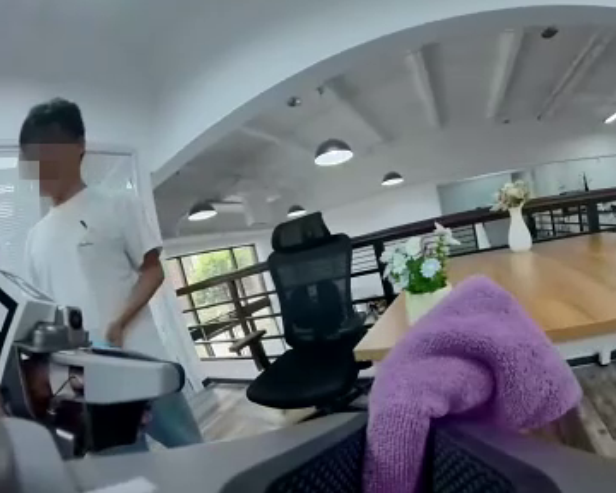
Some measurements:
How far away from the viewer does the point at column 481, row 298 sit (centimetres)? A rough figure will do. Number only.
9
What's the distance to the purple cloth at column 450, row 368 from the camera position (centimetres)? A rough figure will do. Number only.
8
As seen in the photo, which lies farther from the camera: the point at column 377, row 469 or the point at column 334, row 255?
point at column 334, row 255
Let me know the depth of the point at column 278, row 76. Give it in centimetres. A rough figure will do. Number only.
177
What's the z-distance of the point at column 476, row 336 from the camera (centimetres)? A rough figure will do. Number only.
8
Quick one: depth of the point at column 331, row 329 (centimetres)? A rough figure will do. Number only.
133
